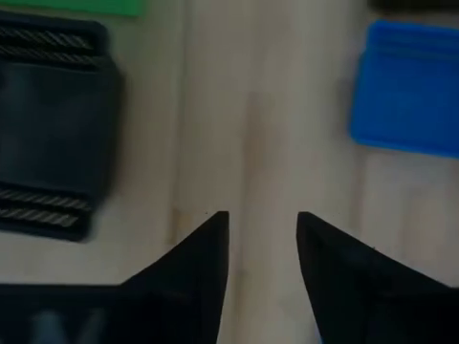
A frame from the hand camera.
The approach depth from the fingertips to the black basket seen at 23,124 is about 24 cm.
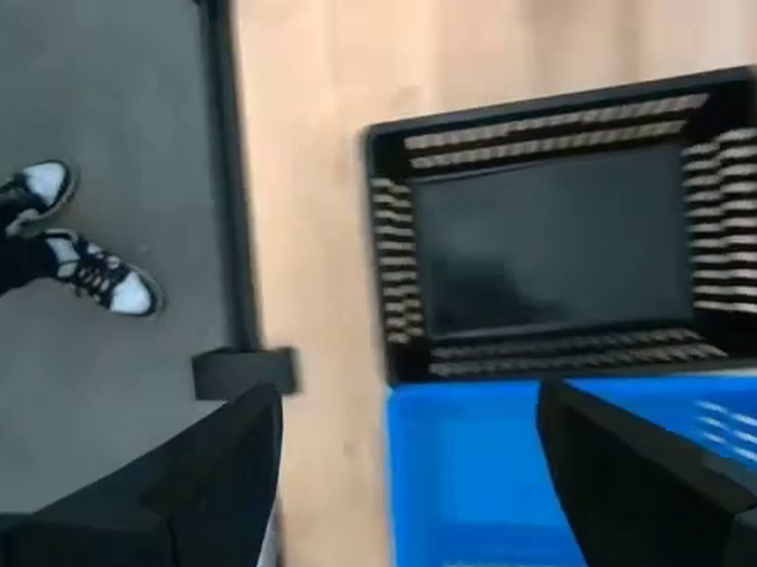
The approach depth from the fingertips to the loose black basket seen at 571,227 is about 17 cm.
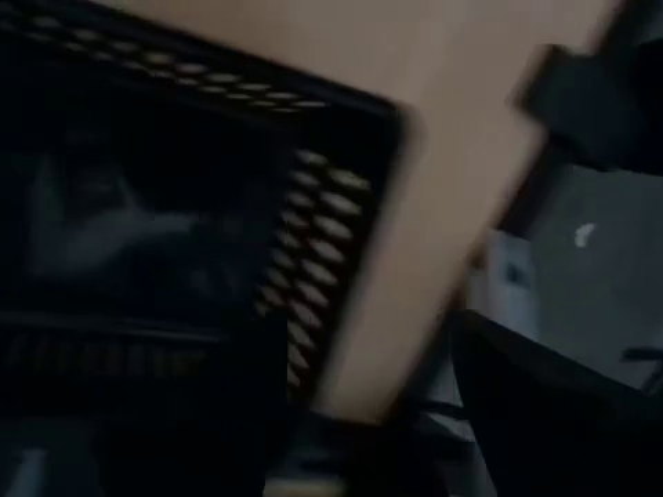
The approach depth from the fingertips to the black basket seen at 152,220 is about 3 cm.
